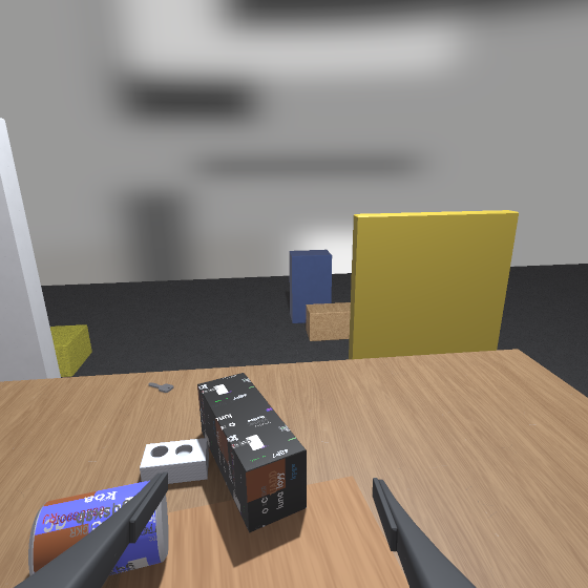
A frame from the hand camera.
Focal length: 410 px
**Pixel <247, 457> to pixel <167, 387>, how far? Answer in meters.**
0.33

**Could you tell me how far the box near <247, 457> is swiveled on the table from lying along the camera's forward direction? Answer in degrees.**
27

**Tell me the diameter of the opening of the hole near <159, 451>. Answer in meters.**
0.02

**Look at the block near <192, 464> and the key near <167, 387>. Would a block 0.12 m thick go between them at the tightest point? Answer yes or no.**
Yes

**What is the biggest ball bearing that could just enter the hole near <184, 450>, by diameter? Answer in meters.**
0.02

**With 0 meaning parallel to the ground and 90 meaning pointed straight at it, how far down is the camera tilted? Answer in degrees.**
18

